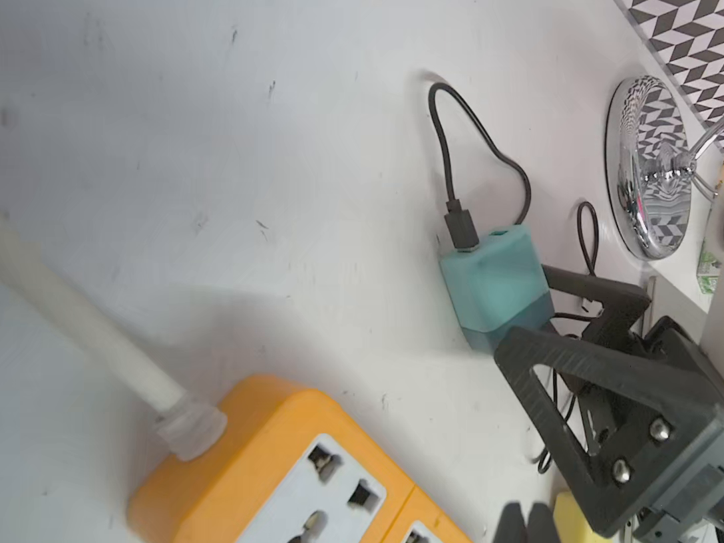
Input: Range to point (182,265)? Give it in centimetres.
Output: Roughly 15.2 centimeters.
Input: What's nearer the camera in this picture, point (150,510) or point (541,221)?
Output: Point (150,510).
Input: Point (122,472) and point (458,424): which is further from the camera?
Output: Point (458,424).
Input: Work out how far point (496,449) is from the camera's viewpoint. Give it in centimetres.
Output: Roughly 23.0 centimeters.
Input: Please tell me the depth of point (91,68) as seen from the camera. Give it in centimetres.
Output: Roughly 14.2 centimeters.
